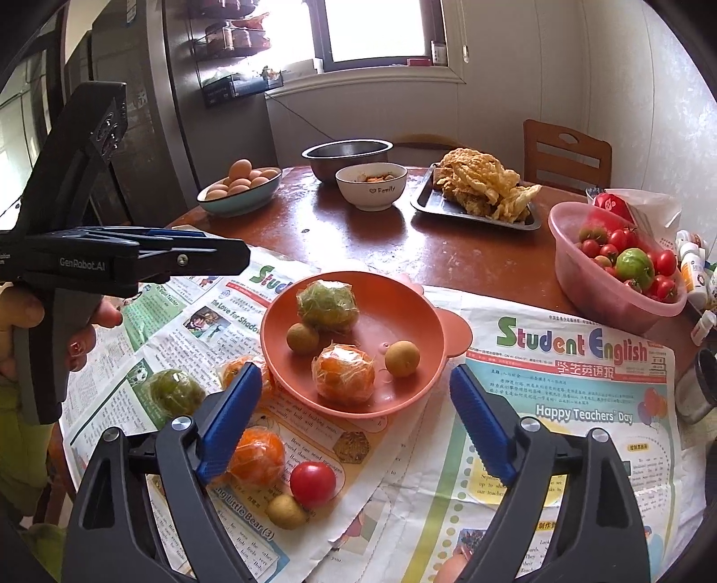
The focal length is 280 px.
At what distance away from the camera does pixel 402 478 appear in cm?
14.6

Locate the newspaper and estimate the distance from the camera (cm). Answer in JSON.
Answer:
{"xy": [559, 425], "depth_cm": 14.8}

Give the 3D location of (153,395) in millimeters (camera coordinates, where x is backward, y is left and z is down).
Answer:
(-160, 156, 77)

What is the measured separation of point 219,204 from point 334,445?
448mm

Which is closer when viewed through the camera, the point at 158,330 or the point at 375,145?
the point at 158,330

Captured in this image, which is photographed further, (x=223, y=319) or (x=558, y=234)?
(x=223, y=319)

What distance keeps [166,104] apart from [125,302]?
70.6 cm

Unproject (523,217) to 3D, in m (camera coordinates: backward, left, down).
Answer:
(-0.352, -0.257, -0.120)

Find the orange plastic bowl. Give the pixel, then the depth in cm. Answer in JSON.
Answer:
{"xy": [403, 310], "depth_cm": 24.0}

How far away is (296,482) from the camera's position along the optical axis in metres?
0.131

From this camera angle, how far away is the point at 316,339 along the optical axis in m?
0.219

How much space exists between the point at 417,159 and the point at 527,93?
2.061 feet

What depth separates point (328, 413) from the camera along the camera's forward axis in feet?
0.528

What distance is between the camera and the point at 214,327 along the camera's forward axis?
0.850ft

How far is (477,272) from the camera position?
0.290 metres

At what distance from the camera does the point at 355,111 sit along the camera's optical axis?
1032 mm

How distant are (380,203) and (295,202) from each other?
0.180 meters

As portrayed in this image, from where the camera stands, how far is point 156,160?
66.9 cm
